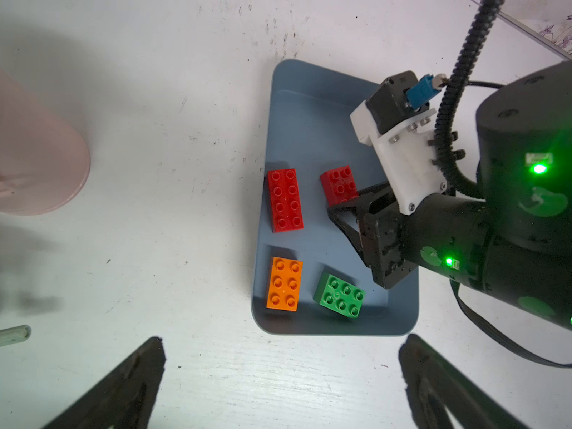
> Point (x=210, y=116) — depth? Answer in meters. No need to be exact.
Looks like 0.27m.
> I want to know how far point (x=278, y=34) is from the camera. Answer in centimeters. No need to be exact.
31cm, roughly.
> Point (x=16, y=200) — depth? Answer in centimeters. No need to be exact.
Roughly 18cm.
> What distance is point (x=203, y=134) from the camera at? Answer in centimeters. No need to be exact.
The depth is 27cm.
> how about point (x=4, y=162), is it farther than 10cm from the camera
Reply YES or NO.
YES
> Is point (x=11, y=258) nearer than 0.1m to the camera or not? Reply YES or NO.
NO
